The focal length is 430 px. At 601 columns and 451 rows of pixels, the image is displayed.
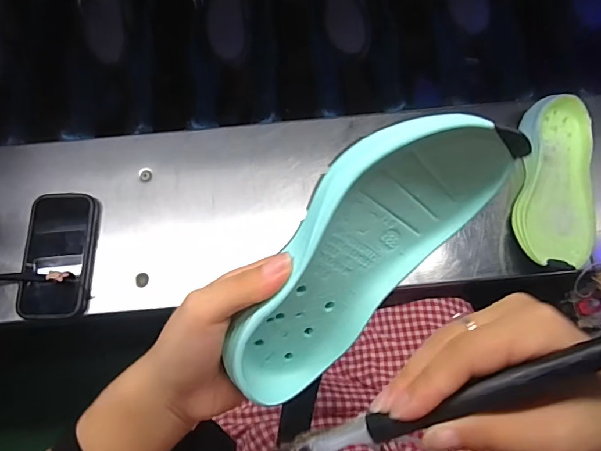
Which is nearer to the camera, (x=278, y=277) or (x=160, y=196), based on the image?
(x=278, y=277)

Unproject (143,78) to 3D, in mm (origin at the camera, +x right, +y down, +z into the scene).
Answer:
(-249, -232, 675)

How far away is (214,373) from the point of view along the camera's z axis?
0.242m

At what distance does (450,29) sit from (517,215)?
0.346 metres

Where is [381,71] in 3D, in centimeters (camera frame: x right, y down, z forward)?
(12.7, -24.1, 66.6)

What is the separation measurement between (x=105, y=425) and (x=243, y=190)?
0.360 metres

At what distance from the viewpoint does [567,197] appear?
0.527 meters

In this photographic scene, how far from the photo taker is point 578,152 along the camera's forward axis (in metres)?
0.538

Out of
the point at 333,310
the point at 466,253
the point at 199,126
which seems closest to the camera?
the point at 333,310

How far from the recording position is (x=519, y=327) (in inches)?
7.08

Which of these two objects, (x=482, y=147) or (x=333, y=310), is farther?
(x=333, y=310)

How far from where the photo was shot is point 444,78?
674mm

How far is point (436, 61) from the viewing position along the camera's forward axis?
0.679m

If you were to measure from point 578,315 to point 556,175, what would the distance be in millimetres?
188

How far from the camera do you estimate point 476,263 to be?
527 millimetres

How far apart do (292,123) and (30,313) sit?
0.402m

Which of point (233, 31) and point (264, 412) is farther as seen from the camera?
point (233, 31)

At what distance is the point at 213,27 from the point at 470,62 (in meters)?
0.449

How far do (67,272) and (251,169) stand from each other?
10.05 inches

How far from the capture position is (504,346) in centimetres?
18.0

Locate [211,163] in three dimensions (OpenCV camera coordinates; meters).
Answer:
(-0.117, -0.082, 0.564)

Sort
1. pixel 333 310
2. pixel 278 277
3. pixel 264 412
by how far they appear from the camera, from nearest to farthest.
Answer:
pixel 278 277 < pixel 333 310 < pixel 264 412

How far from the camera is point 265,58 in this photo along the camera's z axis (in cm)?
67.3
